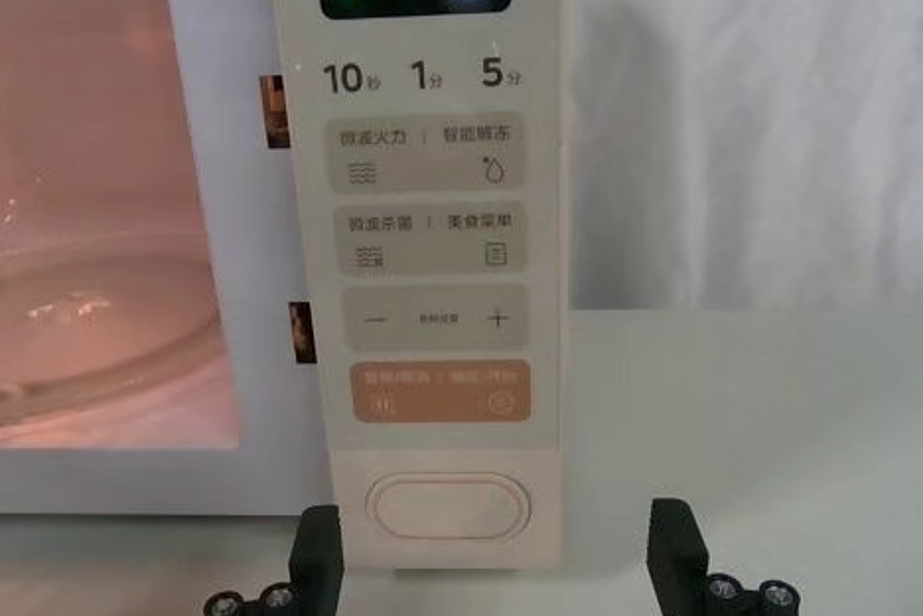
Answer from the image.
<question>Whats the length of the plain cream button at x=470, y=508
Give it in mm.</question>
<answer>Probably 56 mm.</answer>
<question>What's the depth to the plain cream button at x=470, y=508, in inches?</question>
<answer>The depth is 10.8 in.</answer>
